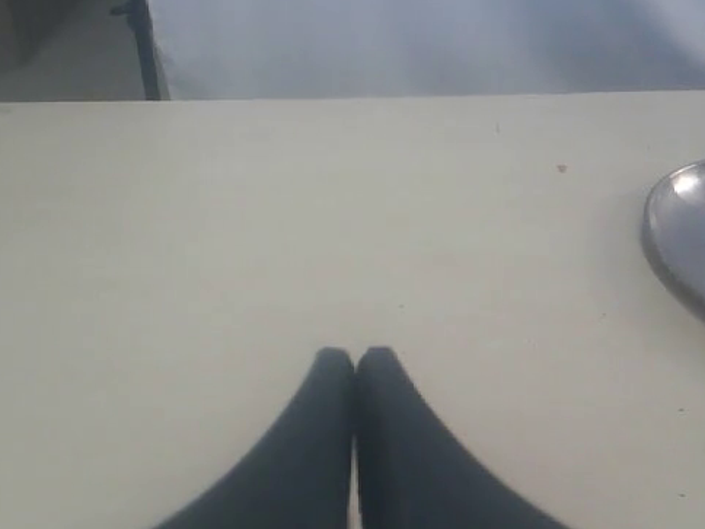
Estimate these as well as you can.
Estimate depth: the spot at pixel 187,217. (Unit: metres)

0.510m

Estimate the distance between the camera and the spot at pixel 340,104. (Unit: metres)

0.686m

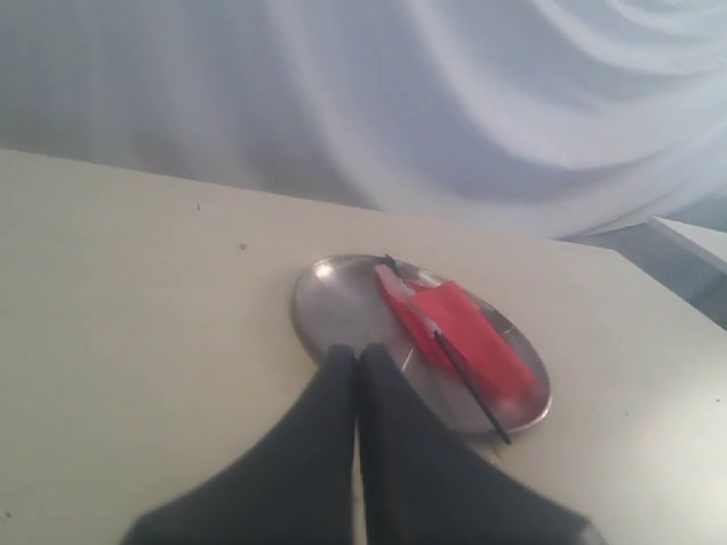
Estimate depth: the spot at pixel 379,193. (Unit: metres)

1.356m

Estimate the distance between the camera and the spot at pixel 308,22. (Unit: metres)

1.035m

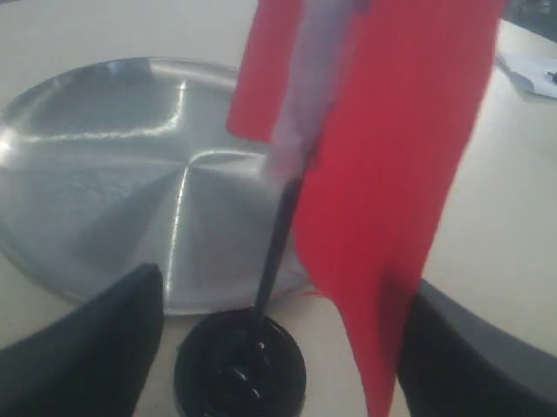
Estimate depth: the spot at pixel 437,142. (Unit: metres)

0.099m

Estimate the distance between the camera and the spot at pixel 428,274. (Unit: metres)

0.294m

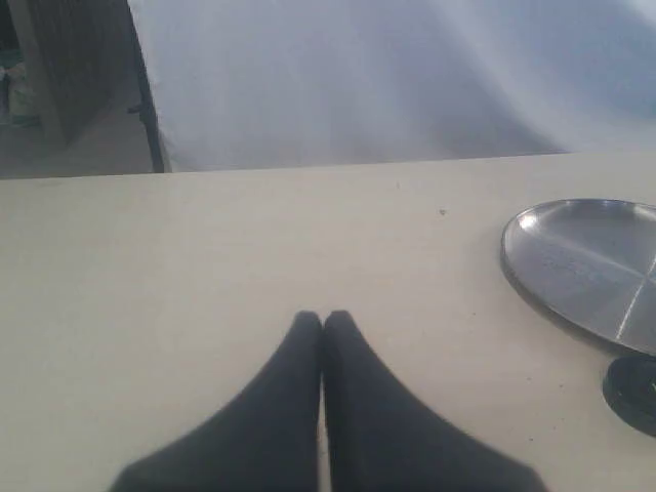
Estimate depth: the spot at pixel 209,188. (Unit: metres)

0.651m

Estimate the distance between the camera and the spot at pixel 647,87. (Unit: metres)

1.210m

